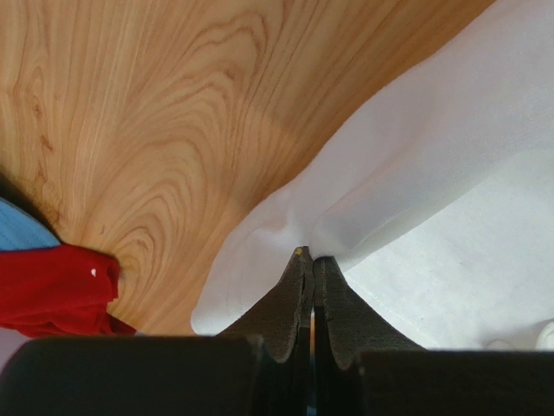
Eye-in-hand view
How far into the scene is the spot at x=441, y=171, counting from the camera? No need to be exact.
Approximately 6 inches.
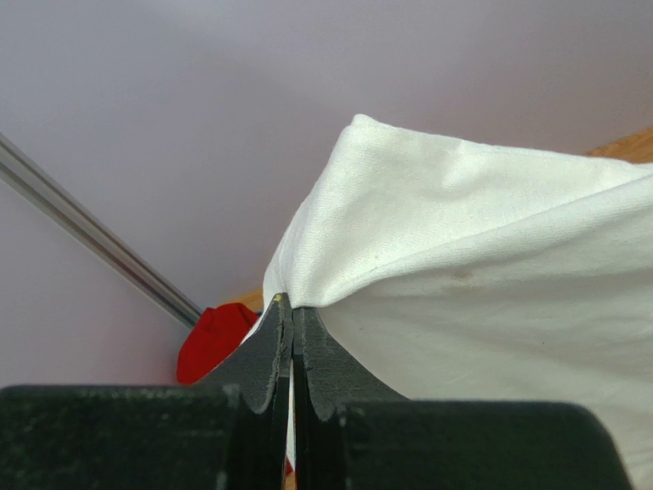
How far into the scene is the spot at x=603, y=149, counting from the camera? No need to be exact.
Approximately 29 inches.
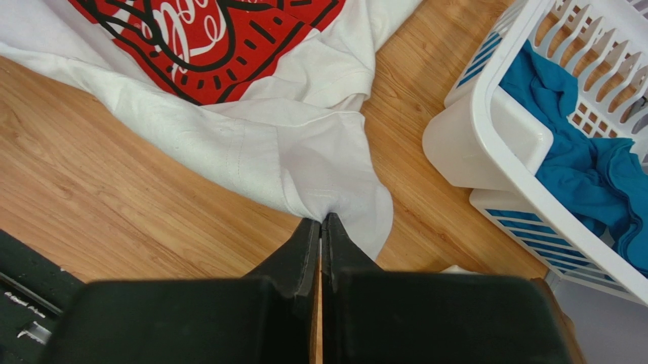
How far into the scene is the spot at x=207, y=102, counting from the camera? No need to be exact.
Approximately 13 inches.
